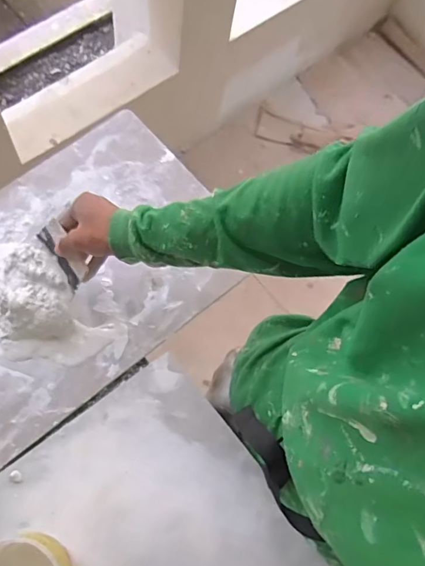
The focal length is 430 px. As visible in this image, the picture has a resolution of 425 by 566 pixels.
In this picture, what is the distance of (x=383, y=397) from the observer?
0.28m

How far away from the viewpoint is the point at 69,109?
4.374 ft

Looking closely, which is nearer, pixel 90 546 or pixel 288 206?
pixel 288 206

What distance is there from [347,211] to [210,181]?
1379mm

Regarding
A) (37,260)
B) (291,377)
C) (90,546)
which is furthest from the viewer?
(37,260)

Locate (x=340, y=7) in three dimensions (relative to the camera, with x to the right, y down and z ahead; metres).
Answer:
(0.421, -0.932, 1.845)

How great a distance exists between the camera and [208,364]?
146.5 cm

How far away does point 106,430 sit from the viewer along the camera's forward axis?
1.816 feet

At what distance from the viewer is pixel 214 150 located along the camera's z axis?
1750 millimetres

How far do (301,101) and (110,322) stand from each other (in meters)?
1.55

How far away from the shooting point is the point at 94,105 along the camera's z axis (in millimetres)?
1359

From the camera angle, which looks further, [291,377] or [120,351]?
[120,351]

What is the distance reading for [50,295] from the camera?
0.57 m

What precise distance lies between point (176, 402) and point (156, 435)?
0.05m

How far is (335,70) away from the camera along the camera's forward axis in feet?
6.66

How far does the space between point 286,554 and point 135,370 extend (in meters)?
0.31

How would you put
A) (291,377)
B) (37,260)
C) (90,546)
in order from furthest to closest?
(37,260)
(90,546)
(291,377)

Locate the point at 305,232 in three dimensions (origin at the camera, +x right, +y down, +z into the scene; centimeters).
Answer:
(8.1, -4.0, 44.0)

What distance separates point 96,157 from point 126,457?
47.6cm

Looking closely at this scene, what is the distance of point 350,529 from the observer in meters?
0.33

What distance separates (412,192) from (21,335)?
1.611 ft

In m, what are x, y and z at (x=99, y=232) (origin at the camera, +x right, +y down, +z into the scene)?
(-0.133, -0.052, 0.498)
